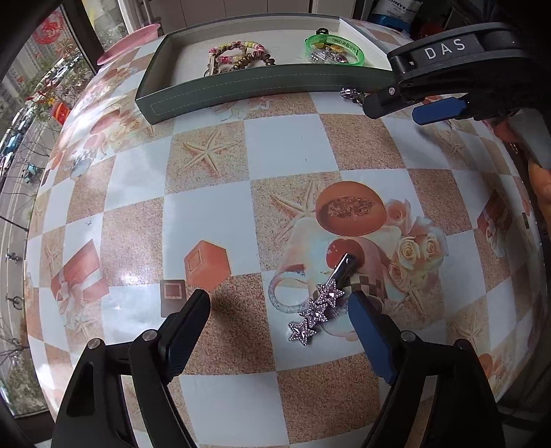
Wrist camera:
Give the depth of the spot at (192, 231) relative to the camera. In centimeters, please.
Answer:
Somewhere near 13.5 centimetres.
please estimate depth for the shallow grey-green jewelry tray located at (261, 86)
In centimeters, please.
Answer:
Somewhere near 16.0 centimetres.
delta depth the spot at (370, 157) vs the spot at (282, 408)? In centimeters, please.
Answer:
Roughly 5.1 centimetres.
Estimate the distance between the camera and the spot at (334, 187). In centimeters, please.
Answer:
14.5 centimetres, roughly.
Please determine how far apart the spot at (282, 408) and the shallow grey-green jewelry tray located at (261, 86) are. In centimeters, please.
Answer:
25.5 centimetres
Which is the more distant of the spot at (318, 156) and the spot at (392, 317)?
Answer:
The spot at (318, 156) is farther.
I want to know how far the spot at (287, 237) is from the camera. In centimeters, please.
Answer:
That's 13.5 centimetres.
